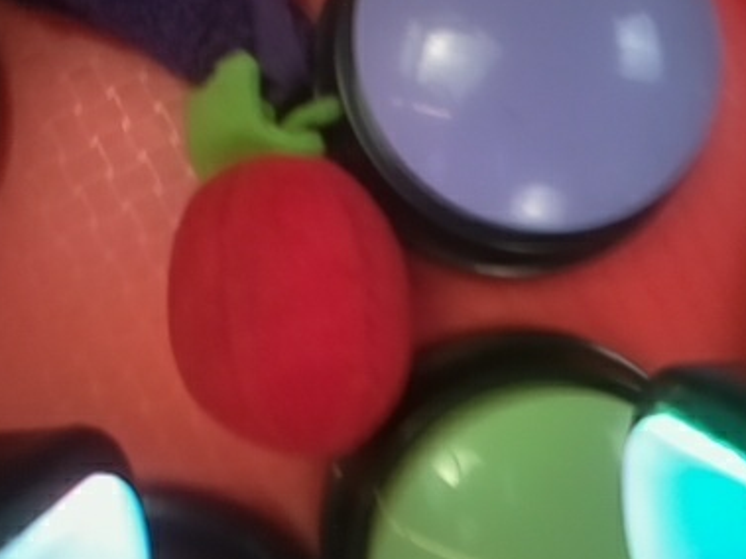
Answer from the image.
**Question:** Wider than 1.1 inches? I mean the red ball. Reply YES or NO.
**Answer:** YES

